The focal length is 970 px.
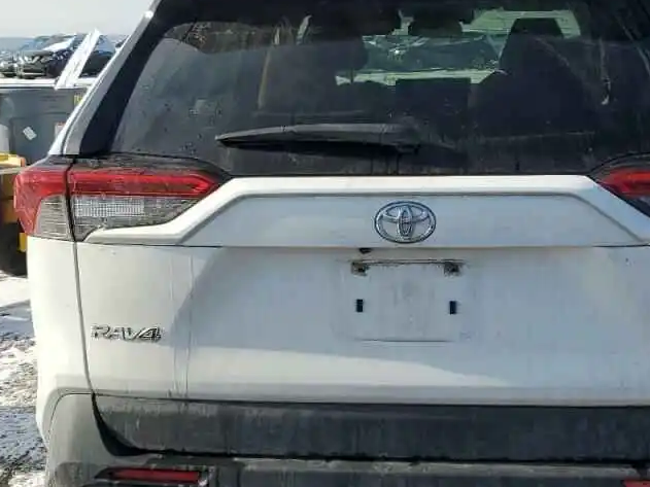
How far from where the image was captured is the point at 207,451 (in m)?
2.40

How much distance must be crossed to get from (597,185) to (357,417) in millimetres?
790

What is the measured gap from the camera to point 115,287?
242 cm

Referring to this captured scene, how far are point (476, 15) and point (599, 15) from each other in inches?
12.7

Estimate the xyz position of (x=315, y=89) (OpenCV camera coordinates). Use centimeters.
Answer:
(-2, -40, 253)

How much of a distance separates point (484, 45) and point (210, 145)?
867 millimetres

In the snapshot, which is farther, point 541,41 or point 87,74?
point 87,74

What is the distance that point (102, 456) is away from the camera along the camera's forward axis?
244 cm

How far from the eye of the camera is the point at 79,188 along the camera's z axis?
244 cm

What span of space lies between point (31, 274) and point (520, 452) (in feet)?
4.41

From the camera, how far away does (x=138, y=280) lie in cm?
240

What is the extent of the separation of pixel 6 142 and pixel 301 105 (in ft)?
22.8

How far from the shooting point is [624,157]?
2.27 m

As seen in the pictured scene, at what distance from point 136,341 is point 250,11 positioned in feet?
3.06

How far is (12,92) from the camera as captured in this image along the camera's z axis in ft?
28.9

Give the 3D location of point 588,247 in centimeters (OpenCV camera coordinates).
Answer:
(61, 1, 220)

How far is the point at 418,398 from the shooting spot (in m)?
2.30

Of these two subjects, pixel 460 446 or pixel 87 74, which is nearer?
pixel 460 446

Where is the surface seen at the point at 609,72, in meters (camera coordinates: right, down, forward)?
(0.72, -0.43, 2.41)

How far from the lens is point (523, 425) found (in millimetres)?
2255

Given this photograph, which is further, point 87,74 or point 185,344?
point 87,74
